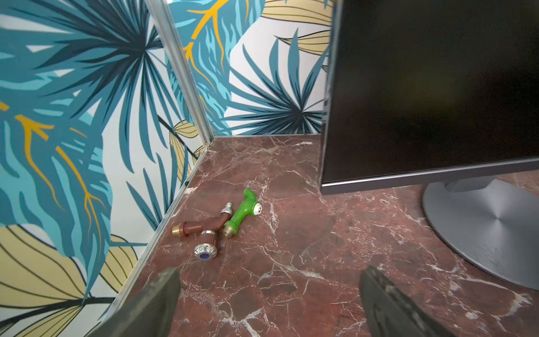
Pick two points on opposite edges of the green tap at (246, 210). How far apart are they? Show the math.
Actual span: about 8.9 cm
Opposite edges: (231, 236), (255, 196)
Span in pixels = sqrt((255 - 231)^2 + (236 - 196)^2) = 47 px
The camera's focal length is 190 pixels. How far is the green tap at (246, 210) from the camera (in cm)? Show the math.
Depth = focal length * actual span / span in pixels = 190 * 8.9 / 47 = 36.0 cm
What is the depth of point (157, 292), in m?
0.077
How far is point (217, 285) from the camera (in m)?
0.302
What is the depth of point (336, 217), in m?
0.360
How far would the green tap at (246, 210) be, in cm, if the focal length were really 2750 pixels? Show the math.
Depth = focal length * actual span / span in pixels = 2750 * 8.9 / 47 = 520.7 cm
